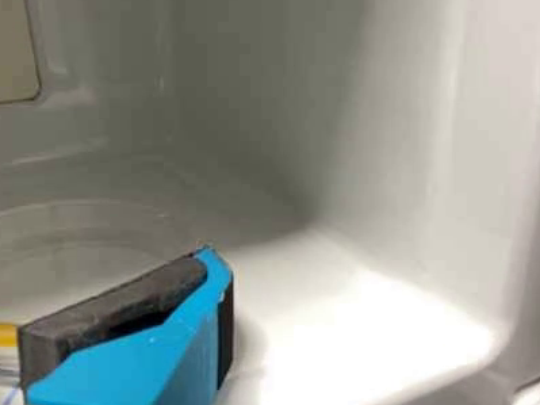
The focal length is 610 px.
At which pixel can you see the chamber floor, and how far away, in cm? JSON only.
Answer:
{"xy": [366, 327], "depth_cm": 20.4}

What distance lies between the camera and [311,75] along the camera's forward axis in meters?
0.252

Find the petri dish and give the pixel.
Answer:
(19, 289)

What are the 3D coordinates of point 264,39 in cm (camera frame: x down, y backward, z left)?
(-7.5, -28.3, 0.3)

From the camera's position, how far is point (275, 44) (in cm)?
27.5

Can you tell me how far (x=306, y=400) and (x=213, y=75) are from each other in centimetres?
21.4

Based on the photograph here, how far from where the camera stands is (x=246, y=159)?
323 millimetres

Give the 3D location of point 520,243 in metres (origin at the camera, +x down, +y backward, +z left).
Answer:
(0.011, -0.178, -0.070)

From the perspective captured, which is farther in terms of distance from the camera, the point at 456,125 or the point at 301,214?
the point at 301,214

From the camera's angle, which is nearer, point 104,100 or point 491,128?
point 491,128

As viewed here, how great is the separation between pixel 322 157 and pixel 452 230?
7.5cm

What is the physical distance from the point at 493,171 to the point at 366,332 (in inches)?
2.53

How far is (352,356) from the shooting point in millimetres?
189

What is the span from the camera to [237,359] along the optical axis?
0.619ft

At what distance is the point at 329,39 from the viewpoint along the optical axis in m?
0.236

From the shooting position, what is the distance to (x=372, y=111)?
0.220 meters

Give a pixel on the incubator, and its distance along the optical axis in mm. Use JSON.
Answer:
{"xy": [366, 95], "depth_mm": 221}

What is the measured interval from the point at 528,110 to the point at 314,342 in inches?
3.63

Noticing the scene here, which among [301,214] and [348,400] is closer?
[348,400]

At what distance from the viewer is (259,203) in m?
0.306
